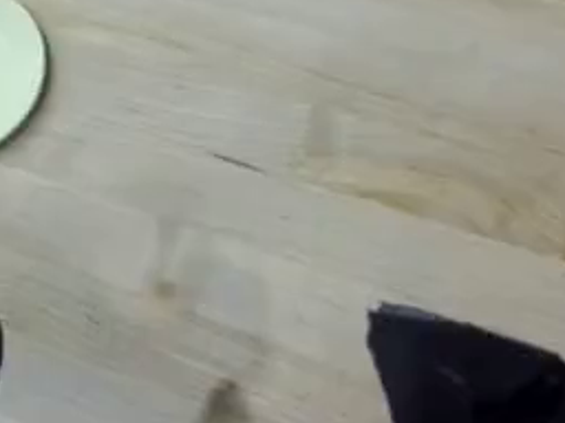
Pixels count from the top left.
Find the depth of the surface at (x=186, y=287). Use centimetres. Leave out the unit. 44.9
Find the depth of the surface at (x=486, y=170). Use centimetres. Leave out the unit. 45.8
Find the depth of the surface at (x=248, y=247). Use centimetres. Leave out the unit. 45.3
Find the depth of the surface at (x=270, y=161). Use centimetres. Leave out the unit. 46.7
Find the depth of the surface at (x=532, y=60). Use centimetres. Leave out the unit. 47.4
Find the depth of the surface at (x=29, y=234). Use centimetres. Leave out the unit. 46.3
